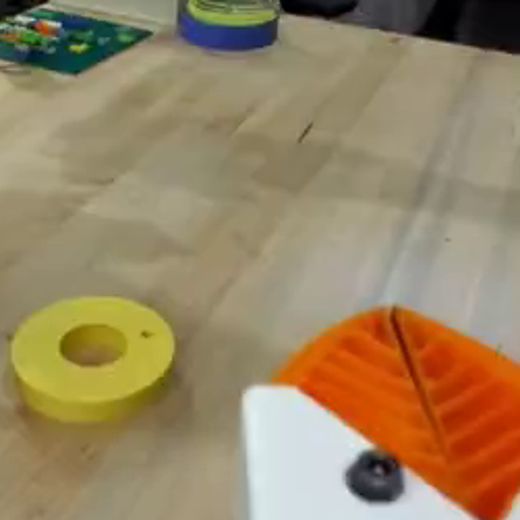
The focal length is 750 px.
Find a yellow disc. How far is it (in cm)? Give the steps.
Position in the image: (92, 344)
Edge pixels: (11, 359), (172, 359)
Size in the image = 172 - 11 = 161 px
Real size ≈ 8.6 cm
Distance from the camera = focal length × real size / size in the image = 750 × 8.6 / 161 = 40.1 cm
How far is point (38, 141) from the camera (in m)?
0.646
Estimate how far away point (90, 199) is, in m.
0.571
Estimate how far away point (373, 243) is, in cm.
53.8
